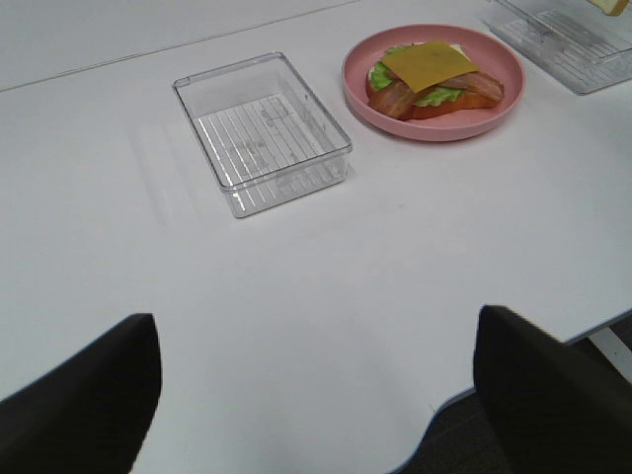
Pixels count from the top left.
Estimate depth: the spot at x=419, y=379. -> Roughly 35.9 centimetres.
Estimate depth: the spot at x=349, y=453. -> Roughly 32.8 centimetres.
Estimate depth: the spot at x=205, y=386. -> Roughly 36.2 centimetres.
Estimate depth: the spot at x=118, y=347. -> Roughly 9.8 centimetres.
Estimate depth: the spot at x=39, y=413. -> Roughly 7.6 centimetres.
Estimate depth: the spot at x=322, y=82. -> Roughly 61.4 centimetres.
